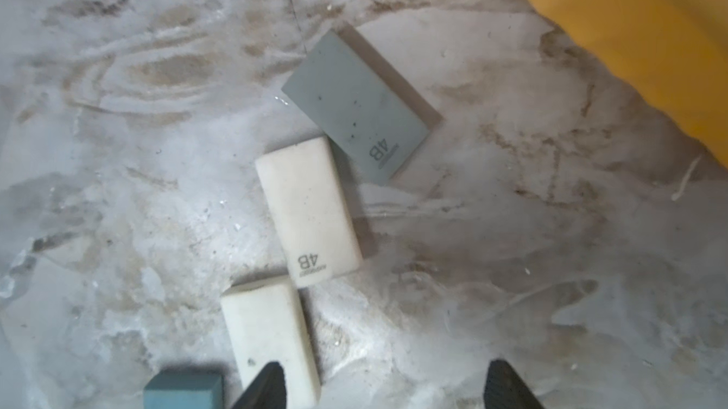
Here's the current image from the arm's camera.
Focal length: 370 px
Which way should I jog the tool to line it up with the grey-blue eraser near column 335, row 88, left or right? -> Left.
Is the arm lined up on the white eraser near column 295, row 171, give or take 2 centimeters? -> No.
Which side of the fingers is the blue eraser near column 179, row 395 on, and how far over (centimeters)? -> Left by 7.4 centimeters.
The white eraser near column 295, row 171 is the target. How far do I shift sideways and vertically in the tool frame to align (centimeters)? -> Left by 3.1 centimeters; up by 3.5 centimeters.
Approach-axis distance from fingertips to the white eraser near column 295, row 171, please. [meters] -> 0.044 meters.
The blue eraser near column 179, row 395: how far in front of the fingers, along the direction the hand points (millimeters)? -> 19 millimeters.
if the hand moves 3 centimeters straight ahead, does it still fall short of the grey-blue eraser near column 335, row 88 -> Yes.
